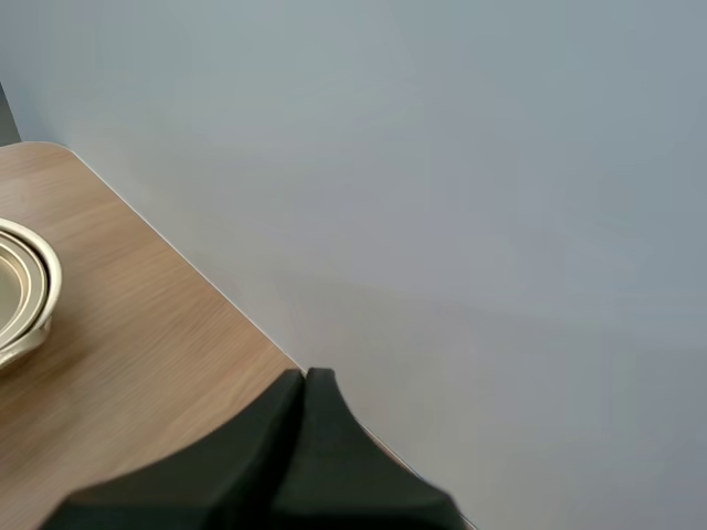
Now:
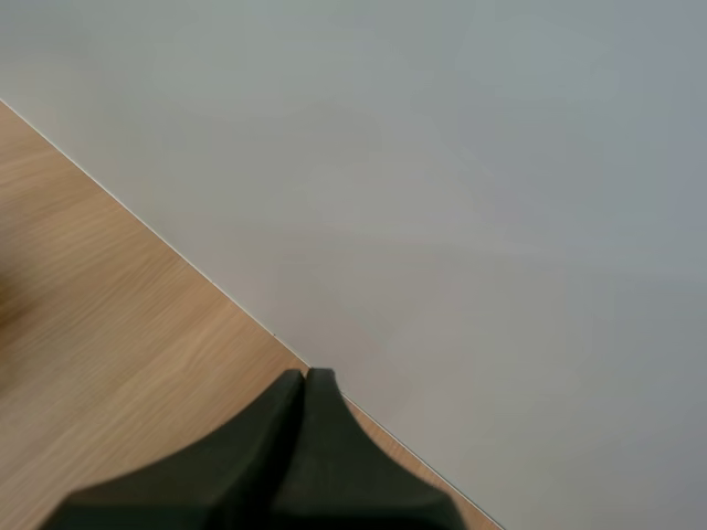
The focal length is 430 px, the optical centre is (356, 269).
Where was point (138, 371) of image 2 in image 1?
[186, 410]
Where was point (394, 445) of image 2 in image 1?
hidden
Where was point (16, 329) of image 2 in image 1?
[81, 367]
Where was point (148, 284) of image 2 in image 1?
[197, 326]
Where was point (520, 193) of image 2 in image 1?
[550, 262]
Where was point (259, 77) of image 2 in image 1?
[307, 149]
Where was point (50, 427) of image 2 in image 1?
[107, 461]
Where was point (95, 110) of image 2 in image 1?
[158, 169]
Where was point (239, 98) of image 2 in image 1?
[288, 166]
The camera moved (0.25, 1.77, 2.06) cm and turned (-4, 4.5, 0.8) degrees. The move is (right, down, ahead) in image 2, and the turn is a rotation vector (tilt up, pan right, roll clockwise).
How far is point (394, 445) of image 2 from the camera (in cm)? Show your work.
Same point in image 1: hidden, so can't triangulate
Depth ≈ 43.5 cm
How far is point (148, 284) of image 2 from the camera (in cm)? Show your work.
Same point in image 1: (197, 326)
Lens distortion: small
With the camera's turn undone = (197, 326) rotated by (4, -4.5, -0.8) degrees = (159, 300)
Disparity in y = 300 - 284 = 16 px
Pixels from centre = 300 - 269 = 31 px
Depth = (focal length * move down - pixels from centre * move ahead) / disparity = (430 * 1.77 - 31 * 2.06) / 16 = (761.1 - 63.86) / 16 = 697.24 / 16 = 43.6 cm
